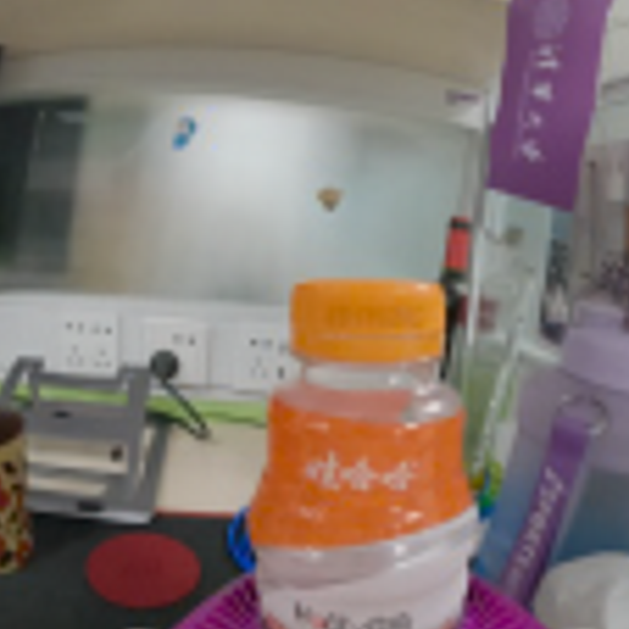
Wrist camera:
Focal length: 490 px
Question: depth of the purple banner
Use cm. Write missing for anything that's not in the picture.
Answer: roughly 29.0 cm

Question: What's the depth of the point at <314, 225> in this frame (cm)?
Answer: roughly 62.0 cm

